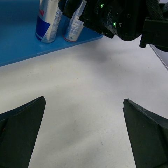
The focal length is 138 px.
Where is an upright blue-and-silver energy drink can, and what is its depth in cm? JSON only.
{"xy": [49, 18], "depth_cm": 30.9}
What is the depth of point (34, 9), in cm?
41.7
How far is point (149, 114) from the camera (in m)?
0.099
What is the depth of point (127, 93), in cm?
42.5
